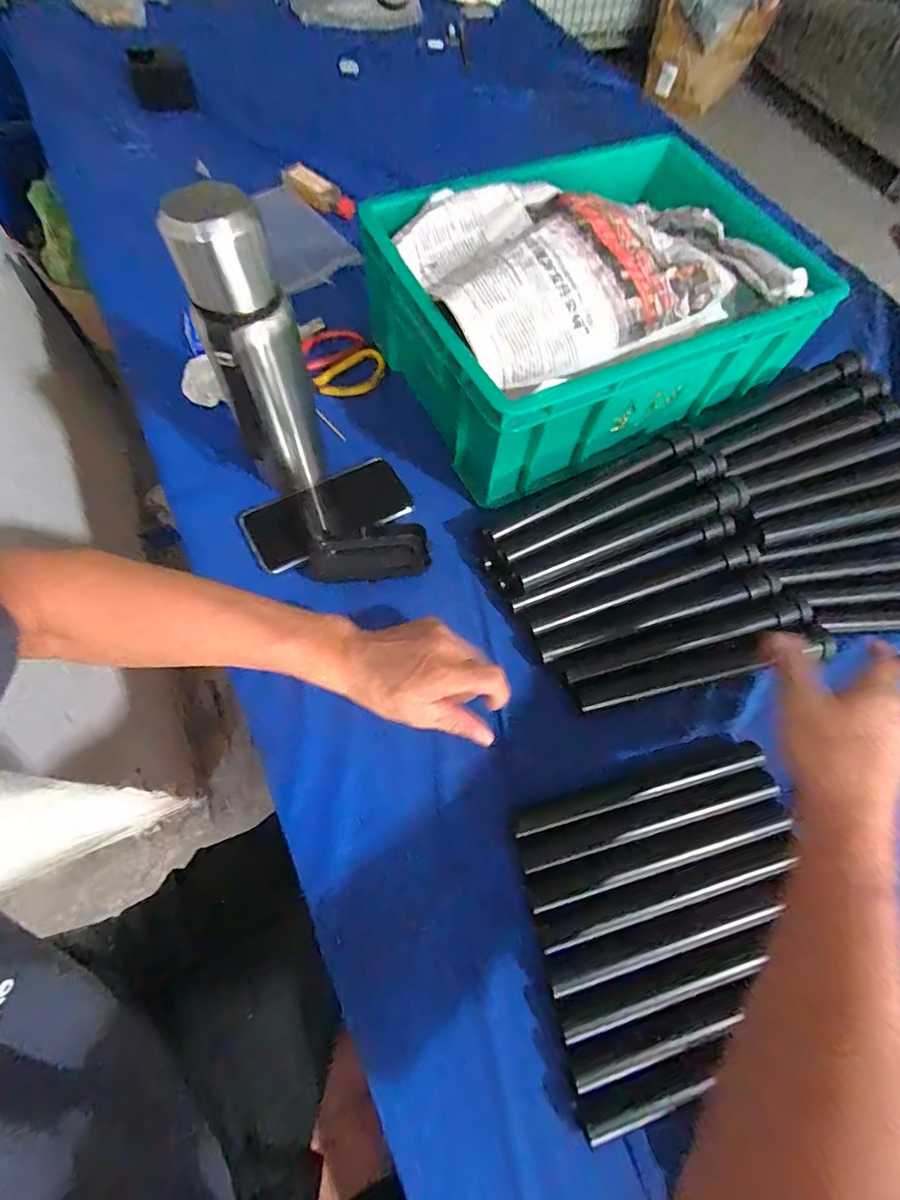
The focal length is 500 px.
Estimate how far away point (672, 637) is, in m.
0.452
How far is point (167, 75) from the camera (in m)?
0.809
